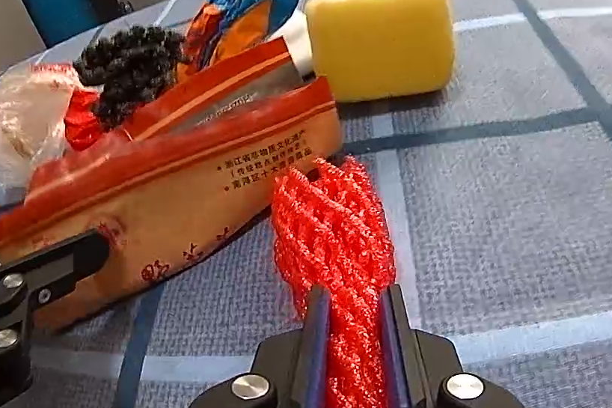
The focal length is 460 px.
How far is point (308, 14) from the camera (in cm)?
21.3
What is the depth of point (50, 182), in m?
0.156
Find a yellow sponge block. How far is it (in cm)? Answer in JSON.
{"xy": [379, 43], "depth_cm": 20.9}
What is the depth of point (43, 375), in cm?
15.4
